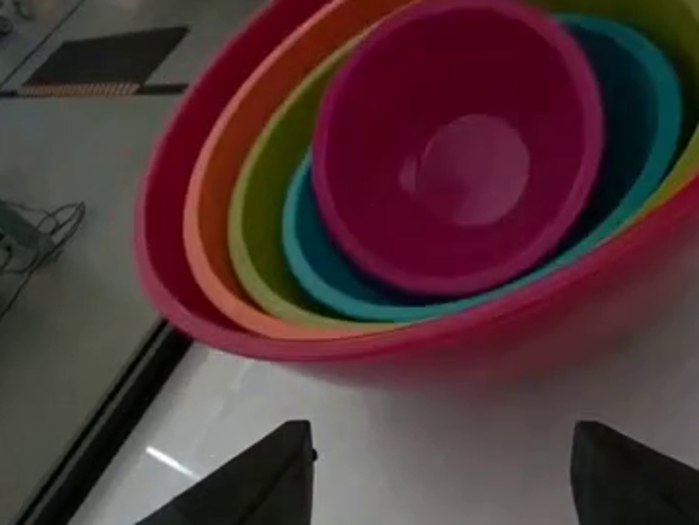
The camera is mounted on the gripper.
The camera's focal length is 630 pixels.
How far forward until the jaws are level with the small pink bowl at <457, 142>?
~17.8 cm
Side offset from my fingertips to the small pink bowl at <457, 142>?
1.3 cm to the right
